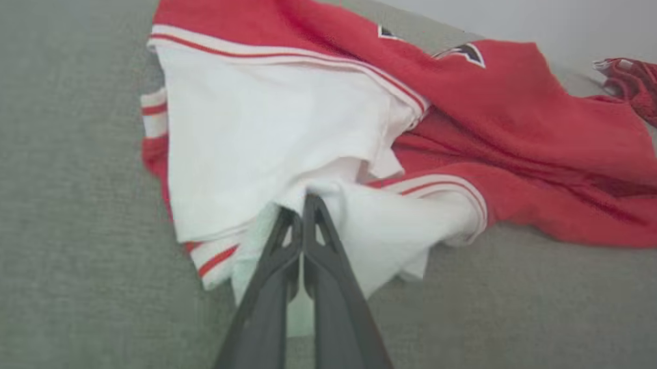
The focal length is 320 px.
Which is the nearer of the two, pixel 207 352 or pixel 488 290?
pixel 207 352

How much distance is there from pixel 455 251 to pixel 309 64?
0.131 meters

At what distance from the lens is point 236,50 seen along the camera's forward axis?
17.6cm

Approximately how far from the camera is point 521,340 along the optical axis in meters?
0.165

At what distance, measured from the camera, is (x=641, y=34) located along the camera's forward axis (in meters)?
0.723

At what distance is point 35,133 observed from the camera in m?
0.128

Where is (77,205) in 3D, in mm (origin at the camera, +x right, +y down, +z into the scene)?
(-103, 8, 119)

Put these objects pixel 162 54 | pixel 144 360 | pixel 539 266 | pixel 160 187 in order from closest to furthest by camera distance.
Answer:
1. pixel 144 360
2. pixel 160 187
3. pixel 162 54
4. pixel 539 266

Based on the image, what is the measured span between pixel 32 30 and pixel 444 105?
239mm

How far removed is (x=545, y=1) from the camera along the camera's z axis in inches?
25.61

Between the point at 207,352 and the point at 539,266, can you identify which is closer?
the point at 207,352

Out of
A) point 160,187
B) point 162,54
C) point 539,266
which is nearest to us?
point 160,187

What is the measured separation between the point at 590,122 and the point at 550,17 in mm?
575

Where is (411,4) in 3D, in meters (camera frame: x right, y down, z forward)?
(0.153, -0.336, 0.613)

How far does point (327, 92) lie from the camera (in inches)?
6.72

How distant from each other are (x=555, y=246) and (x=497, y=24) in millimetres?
621

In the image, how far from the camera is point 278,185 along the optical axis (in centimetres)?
13.2

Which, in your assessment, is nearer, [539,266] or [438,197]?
[438,197]

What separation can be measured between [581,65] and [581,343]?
2.641ft

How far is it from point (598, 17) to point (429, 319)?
0.841m

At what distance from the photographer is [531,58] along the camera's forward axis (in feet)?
0.671

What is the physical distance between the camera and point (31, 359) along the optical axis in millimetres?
90

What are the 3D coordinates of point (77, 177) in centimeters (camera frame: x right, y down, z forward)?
(-10.7, -0.3, 12.5)
